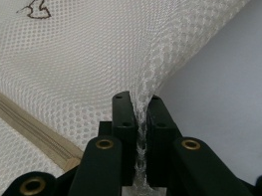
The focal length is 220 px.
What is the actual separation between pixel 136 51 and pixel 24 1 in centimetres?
14.8

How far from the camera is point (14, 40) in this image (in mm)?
197

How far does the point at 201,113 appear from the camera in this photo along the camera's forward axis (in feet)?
0.46

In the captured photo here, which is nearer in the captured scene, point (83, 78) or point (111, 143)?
point (111, 143)

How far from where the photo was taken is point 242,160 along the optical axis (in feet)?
0.40

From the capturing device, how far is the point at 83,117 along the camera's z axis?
5.08 inches

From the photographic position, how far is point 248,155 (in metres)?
0.12

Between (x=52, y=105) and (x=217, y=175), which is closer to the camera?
(x=217, y=175)

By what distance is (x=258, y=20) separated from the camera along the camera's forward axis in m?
0.17

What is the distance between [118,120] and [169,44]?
48 millimetres

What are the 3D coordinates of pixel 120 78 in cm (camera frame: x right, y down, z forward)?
(-0.8, -1.5, 16.0)

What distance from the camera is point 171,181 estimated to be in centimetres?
7.4

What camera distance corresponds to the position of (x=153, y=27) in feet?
0.56

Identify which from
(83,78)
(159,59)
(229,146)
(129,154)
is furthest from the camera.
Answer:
(83,78)

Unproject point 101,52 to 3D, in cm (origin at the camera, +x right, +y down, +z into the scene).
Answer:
(-2.5, -3.8, 17.8)

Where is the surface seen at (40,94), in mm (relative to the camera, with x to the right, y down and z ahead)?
(-68, -3, 158)

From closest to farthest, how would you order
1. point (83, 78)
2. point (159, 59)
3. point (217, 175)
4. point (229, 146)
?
1. point (217, 175)
2. point (159, 59)
3. point (229, 146)
4. point (83, 78)

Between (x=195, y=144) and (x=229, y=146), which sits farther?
(x=229, y=146)

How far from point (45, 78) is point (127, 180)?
11.9 cm

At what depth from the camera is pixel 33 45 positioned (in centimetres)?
19.2

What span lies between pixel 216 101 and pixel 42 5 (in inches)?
7.34

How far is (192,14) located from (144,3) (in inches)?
3.23

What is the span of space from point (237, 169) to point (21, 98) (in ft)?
0.50
